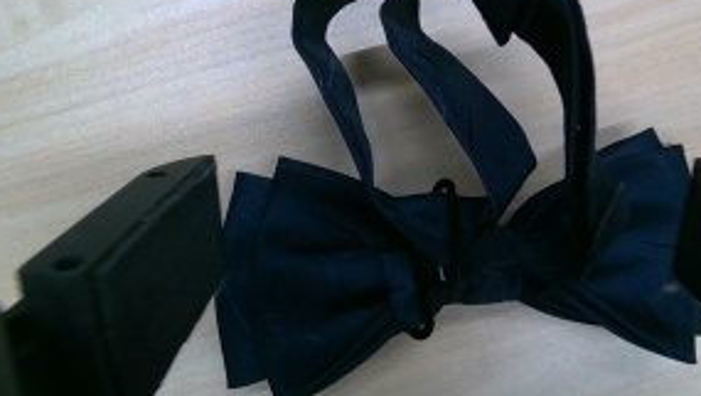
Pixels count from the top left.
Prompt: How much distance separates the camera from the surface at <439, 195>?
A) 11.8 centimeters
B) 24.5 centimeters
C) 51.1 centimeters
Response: A

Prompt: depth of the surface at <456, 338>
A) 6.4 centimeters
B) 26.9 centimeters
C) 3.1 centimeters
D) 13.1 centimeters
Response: D

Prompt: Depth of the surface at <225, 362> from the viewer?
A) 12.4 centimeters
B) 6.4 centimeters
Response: A

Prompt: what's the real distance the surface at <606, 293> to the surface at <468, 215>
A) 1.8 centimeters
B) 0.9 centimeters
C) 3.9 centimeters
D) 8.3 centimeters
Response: C

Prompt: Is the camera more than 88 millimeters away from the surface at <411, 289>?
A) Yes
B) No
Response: A

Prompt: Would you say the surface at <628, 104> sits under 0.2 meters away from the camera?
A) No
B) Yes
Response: B

